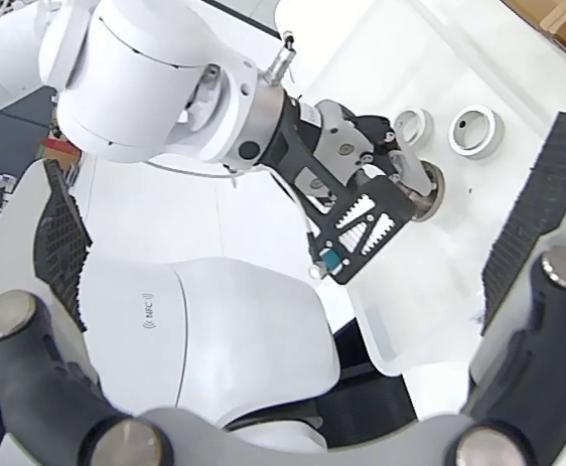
**Determine whether the point at (263, 257) or the point at (105, 301) is closer to the camera.
[A] the point at (263, 257) [B] the point at (105, 301)**
B

**does the camera sit more than 30 cm from the point at (119, 349)
[A] Yes [B] No**
A

**The point at (137, 277) and the point at (452, 353): which of them is farther from the lens?
[A] the point at (137, 277) [B] the point at (452, 353)**
A

**Say the depth of the point at (182, 338).
[A] 413.7 cm [B] 51.5 cm [C] 206.6 cm [D] 103.2 cm**
B

**At what distance from the camera does the point at (388, 93) appear?
[A] 54.6 cm [B] 87.9 cm**
A

